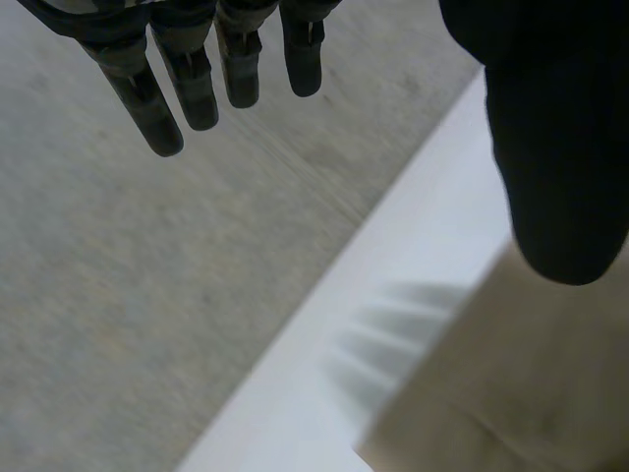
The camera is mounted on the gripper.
Operator: Out of the spot at pixel column 289, row 392 and the spot at pixel column 277, row 181, which one is the farther away?
Robot: I think the spot at pixel column 277, row 181.
Operator: Check: the spot at pixel column 8, row 188 nearer than 200 millimetres to camera?
Robot: no
Operator: Is the distance from the camera to the spot at pixel column 422, row 267 greater than the distance to the spot at pixel column 408, row 199?
Robot: no
Operator: The spot at pixel column 236, row 441 is how far from the camera?
Robot: Depth: 358 millimetres.
Operator: The spot at pixel column 142, row 271 — depth?
Robot: Depth: 452 millimetres.
Operator: In three-dimensional space, how far apart are the spot at pixel column 142, row 271 and the spot at pixel column 408, row 199?
Robot: Best guess: 321 millimetres.
